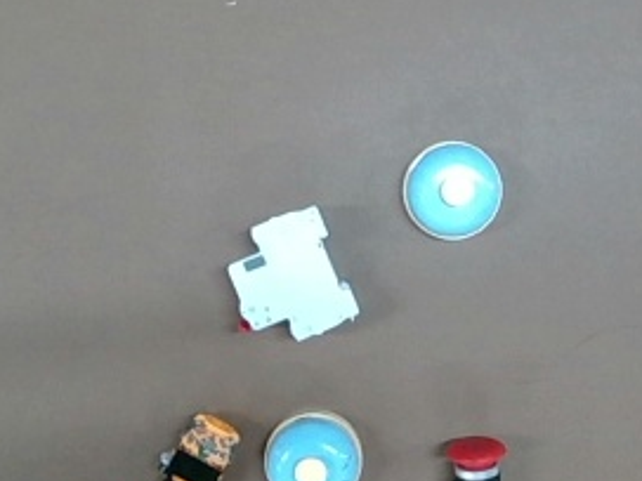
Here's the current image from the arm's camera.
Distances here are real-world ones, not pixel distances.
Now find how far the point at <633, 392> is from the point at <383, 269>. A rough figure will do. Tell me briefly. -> Estimated: 19 cm.
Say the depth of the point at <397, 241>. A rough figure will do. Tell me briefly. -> 60 cm, roughly.
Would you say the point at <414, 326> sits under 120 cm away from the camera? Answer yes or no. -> Yes
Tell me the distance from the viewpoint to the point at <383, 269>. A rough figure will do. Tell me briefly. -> 60 cm or so.
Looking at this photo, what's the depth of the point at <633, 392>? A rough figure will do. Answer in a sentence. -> I'd say 60 cm.
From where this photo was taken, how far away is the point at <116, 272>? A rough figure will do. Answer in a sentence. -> The point at <116, 272> sits about 61 cm away.
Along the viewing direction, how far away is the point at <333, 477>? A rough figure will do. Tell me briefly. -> 57 cm.
